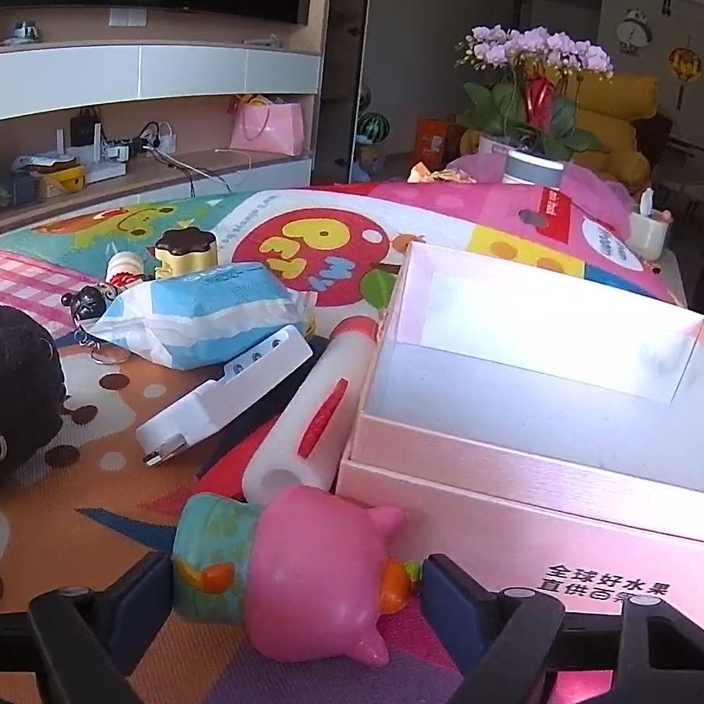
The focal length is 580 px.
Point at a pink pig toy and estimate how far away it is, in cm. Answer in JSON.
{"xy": [301, 570], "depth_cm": 14.7}
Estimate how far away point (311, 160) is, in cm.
261.8
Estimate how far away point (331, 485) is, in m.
0.19
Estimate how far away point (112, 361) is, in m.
0.31
